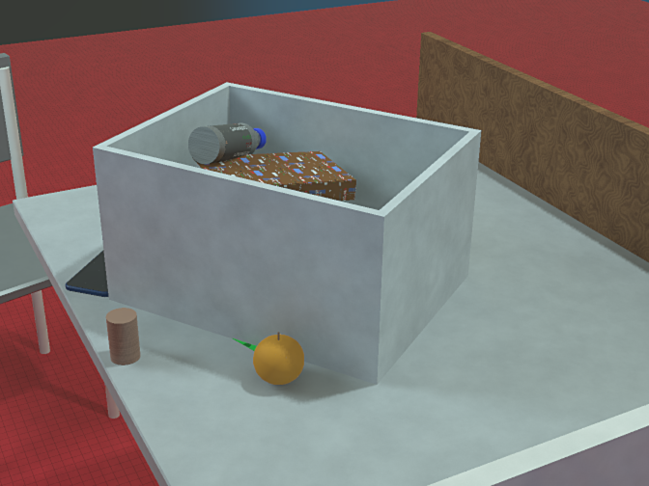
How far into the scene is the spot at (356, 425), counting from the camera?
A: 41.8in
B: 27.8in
A
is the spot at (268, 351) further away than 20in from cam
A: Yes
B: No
A
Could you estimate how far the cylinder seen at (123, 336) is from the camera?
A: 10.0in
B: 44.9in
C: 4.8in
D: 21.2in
B
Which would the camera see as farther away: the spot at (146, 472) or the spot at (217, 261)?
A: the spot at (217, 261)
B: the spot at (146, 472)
B
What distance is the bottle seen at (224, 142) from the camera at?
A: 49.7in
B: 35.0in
A
